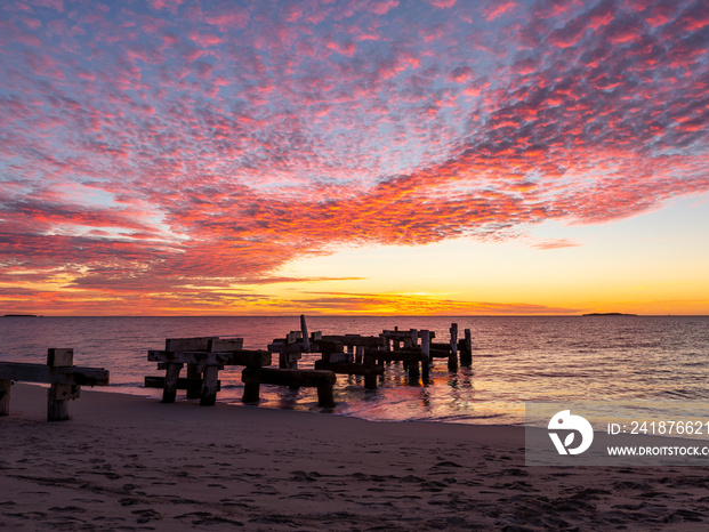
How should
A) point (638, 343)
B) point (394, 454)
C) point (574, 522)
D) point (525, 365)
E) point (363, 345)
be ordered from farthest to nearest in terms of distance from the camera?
point (638, 343)
point (525, 365)
point (363, 345)
point (394, 454)
point (574, 522)

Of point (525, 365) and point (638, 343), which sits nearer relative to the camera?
point (525, 365)

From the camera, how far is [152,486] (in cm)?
518

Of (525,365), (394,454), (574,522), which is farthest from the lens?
(525,365)

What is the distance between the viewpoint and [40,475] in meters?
5.41

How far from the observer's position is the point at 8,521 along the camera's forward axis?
3.91 meters

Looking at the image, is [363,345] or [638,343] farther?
[638,343]

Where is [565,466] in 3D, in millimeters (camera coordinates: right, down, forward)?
(3417, 3254, 7451)

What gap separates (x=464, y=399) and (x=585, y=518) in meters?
13.7

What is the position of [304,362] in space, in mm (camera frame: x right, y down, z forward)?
(-3866, 7439, 34853)

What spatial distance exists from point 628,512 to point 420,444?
13.7 feet

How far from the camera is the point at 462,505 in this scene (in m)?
5.03

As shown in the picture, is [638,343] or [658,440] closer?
[658,440]

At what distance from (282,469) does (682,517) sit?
471 cm

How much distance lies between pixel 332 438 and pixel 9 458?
531 centimetres

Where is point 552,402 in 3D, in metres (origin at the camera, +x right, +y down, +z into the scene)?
(7.29, 5.06, 17.00)

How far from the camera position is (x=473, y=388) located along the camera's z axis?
2115 centimetres

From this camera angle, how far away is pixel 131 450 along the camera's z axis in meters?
7.04

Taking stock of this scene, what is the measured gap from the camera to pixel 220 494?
5.02 m

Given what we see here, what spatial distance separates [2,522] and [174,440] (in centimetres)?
440

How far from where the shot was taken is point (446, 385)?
22738 mm

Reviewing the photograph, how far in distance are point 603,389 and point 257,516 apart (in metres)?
20.6

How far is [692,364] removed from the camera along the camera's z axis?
32.9 m
